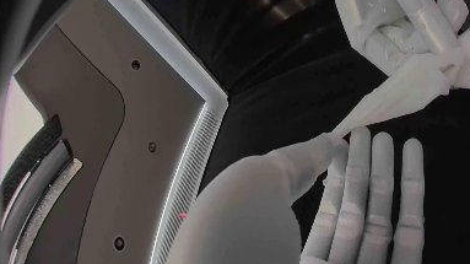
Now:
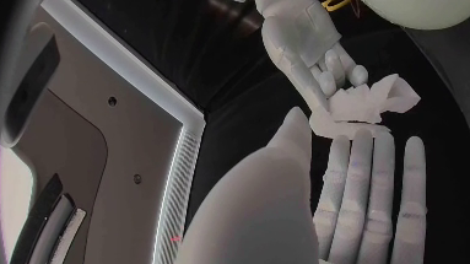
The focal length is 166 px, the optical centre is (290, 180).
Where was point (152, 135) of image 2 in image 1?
[172, 107]
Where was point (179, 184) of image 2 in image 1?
[194, 162]
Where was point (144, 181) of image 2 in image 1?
[158, 150]
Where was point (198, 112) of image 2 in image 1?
[222, 92]
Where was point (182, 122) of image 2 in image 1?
[205, 99]
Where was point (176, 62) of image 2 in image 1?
[205, 36]
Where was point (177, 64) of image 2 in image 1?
[206, 39]
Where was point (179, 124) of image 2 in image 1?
[202, 101]
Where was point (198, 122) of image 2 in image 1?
[220, 102]
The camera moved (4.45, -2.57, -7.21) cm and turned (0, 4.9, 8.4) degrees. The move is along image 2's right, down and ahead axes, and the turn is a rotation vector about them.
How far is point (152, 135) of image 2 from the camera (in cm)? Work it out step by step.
Same point in image 1: (172, 107)
Lens distortion: too large to triangulate
Depth by eye ≈ 105.1 cm
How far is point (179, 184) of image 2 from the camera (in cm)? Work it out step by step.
Same point in image 1: (194, 162)
Lens distortion: too large to triangulate
Depth by eye ≈ 122.8 cm
